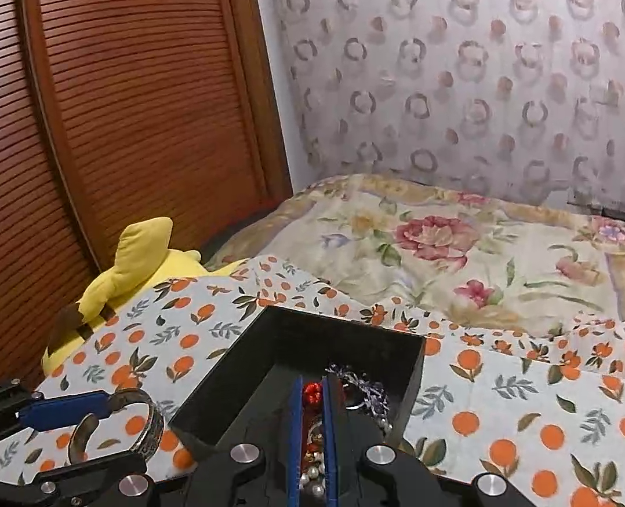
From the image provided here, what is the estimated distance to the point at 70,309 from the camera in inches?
19.49

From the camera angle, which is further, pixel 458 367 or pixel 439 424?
pixel 458 367

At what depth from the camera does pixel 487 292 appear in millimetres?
765

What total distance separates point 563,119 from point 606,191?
0.450 metres

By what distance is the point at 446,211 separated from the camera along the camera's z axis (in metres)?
1.168

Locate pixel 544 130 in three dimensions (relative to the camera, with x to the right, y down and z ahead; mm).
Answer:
(1203, -685, 1509)

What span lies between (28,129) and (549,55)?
2.089 meters

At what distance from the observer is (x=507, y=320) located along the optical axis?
67.0 cm

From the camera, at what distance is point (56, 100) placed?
623mm

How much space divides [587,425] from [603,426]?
16mm

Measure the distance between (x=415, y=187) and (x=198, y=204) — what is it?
2.640 ft

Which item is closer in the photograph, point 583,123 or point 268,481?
point 268,481

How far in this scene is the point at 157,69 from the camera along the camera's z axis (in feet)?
2.852

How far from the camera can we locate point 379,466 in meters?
0.069

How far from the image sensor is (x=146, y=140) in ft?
2.911

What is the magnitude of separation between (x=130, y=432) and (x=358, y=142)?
2.075 metres

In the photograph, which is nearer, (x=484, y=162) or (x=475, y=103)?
(x=475, y=103)

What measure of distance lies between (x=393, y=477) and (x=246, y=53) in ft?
4.502

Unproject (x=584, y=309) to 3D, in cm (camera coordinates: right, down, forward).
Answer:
(63.1, 10.9, 64.7)

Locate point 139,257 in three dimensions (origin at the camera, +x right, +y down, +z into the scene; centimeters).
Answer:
(-31.1, 0.0, 59.2)

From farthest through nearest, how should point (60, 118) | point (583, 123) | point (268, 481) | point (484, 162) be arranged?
1. point (484, 162)
2. point (583, 123)
3. point (60, 118)
4. point (268, 481)

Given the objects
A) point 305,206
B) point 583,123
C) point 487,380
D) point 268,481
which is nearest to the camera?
point 268,481

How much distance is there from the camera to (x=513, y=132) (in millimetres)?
1609
